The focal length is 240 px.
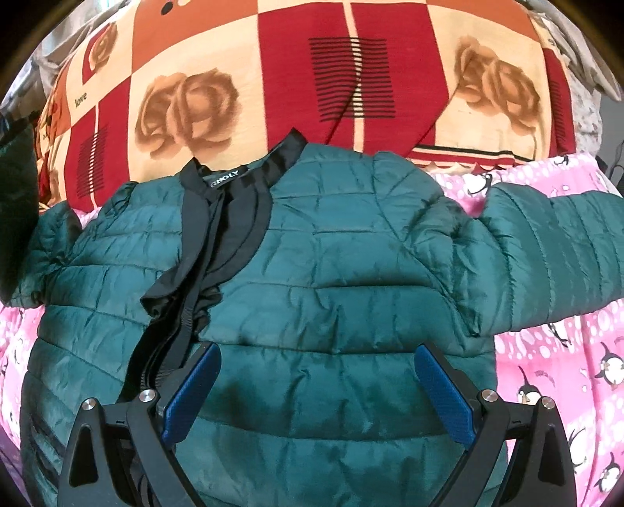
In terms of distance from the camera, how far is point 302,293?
163 mm

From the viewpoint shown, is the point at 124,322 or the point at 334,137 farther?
the point at 334,137

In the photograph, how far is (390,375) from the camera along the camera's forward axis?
0.404ft

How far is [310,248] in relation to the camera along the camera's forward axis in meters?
0.19

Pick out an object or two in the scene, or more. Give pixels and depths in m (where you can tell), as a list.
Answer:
- pink penguin blanket [546,370]
- dark green quilted jacket [332,273]: 0.173 m

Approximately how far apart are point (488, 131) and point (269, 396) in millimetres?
422

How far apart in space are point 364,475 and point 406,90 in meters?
0.40

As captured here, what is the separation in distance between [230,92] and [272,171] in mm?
161

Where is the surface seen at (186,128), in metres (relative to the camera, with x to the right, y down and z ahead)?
(-0.190, -0.221, 0.272)

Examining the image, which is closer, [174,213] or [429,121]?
[174,213]

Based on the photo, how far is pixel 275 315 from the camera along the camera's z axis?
0.15 metres

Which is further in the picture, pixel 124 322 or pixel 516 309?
pixel 124 322

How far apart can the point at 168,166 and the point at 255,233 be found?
243mm

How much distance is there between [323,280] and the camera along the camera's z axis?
0.555 ft

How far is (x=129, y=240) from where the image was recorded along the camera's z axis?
0.20 m

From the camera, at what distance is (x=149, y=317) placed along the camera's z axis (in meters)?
0.15

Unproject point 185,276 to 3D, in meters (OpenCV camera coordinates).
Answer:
(-0.094, 0.000, 0.158)

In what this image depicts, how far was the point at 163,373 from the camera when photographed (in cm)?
12.0
